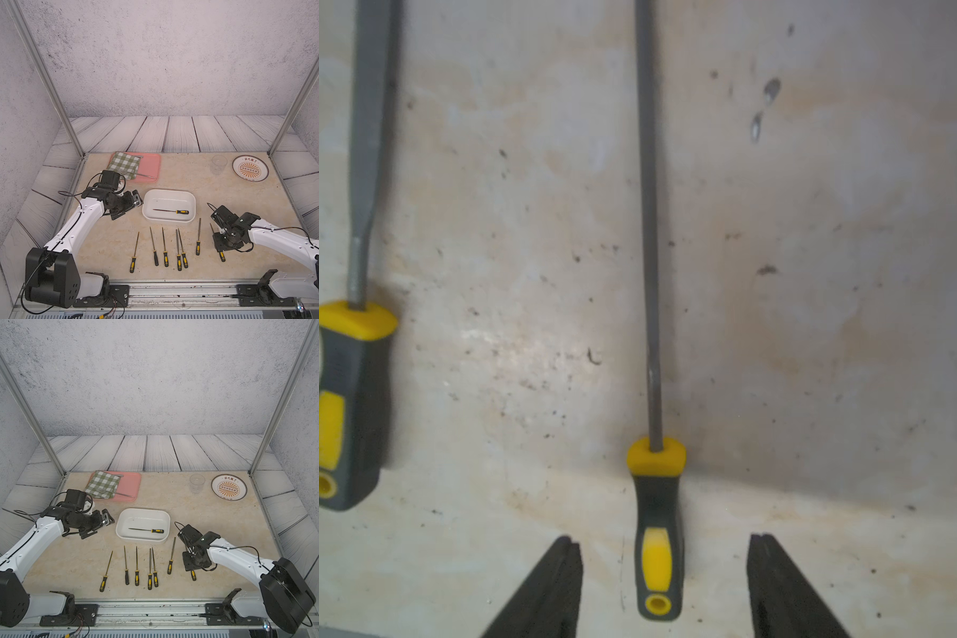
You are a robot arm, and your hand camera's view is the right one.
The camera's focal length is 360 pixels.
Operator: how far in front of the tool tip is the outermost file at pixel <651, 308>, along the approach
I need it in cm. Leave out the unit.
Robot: 2.3
